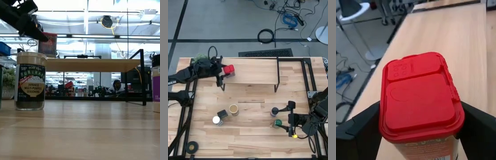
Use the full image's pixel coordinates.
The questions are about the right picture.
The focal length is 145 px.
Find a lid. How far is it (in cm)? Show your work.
Position in the image: (383, 124)
Endpoints: (380, 104), (456, 91)
Span in the image = √((456 - 380)² + (104 - 91)²) = 77 px
Physical span ≈ 4.8 cm
Distance = focal length × physical span / span in the image = 145 × 4.8 / 77 = 9.0 cm
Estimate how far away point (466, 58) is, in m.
0.237
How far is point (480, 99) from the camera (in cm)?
18.5
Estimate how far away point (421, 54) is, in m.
0.111
